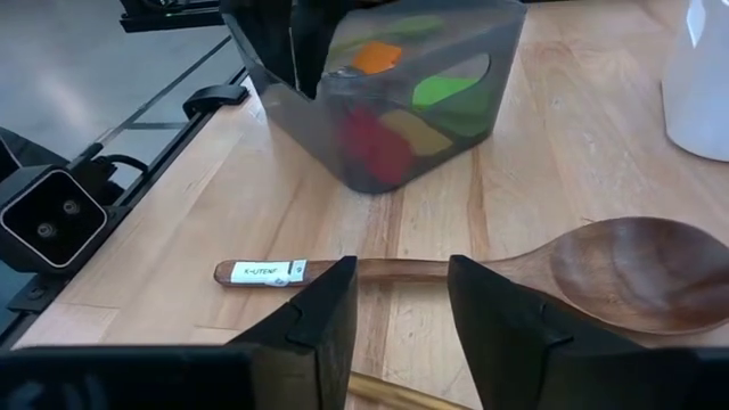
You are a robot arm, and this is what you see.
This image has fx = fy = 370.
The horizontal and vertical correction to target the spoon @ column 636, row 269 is 9.6 cm right and 1.8 cm down.
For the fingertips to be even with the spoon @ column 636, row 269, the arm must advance 3.1 cm.
